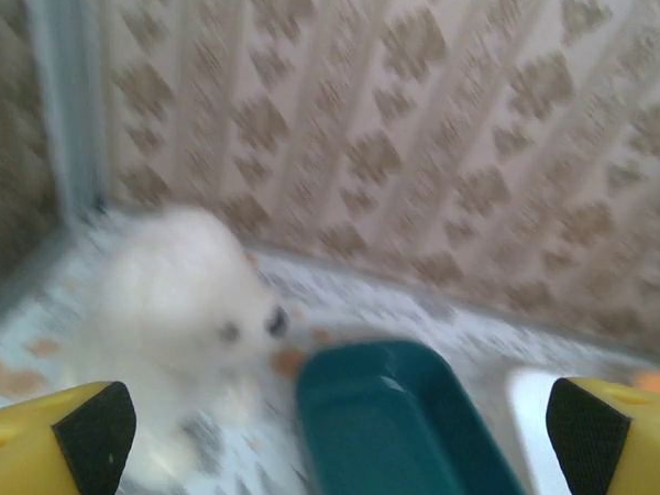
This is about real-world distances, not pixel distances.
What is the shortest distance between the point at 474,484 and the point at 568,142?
1.219 ft

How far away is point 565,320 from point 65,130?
0.73 m

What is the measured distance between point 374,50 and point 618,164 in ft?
1.01

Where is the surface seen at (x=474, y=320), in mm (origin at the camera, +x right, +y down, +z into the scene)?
(198, 100, 586)

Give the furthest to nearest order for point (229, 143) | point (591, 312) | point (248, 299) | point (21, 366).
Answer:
point (591, 312) → point (229, 143) → point (21, 366) → point (248, 299)

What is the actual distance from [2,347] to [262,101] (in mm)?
358

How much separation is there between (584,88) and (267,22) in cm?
33.8

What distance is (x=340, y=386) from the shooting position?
44.2 centimetres

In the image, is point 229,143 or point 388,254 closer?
point 229,143

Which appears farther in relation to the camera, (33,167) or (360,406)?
(33,167)

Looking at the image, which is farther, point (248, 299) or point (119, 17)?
point (119, 17)

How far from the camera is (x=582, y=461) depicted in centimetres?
8.2

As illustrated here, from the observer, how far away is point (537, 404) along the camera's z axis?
1.455ft

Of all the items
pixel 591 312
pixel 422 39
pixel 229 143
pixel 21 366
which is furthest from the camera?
pixel 591 312

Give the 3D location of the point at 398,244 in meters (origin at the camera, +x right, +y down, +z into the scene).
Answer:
(0.095, -0.004, 0.592)

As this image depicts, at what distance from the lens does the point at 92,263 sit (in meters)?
0.49

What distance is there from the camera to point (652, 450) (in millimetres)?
65

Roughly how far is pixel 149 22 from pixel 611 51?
477 mm

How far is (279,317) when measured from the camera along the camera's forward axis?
0.30 meters

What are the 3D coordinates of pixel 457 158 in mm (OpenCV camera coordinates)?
(151, -105, 506)

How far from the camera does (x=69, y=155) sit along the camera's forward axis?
0.53 m

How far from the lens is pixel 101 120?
20.82 inches

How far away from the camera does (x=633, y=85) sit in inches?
17.05
